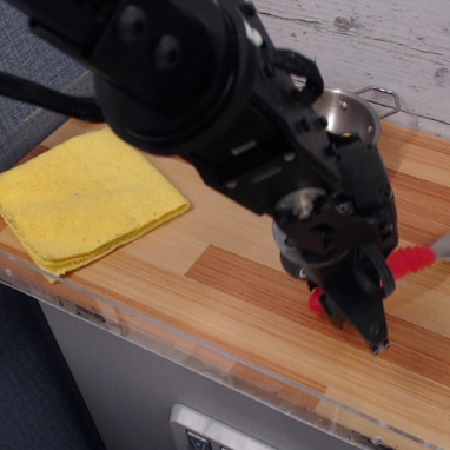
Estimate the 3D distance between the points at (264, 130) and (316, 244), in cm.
7.3
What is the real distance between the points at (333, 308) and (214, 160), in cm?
15.9
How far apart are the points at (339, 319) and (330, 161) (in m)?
0.14
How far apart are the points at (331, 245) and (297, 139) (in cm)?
7.6
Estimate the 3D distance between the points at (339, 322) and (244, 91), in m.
0.21
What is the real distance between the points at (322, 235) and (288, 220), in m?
0.04
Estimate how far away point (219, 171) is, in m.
0.23
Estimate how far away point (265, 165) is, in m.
0.23
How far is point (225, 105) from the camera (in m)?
0.18
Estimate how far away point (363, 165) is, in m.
0.29
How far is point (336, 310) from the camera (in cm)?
36.7
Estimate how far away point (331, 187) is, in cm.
25.7
